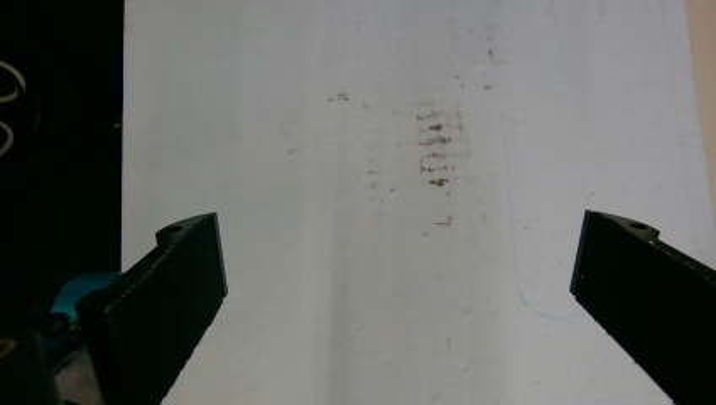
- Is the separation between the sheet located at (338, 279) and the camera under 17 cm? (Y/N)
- N.
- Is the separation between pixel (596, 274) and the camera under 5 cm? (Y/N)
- N.
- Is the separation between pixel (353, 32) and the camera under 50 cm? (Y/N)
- Y.
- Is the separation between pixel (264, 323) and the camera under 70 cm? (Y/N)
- Y.
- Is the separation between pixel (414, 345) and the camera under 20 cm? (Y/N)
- N.
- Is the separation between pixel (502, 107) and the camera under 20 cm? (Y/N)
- N.
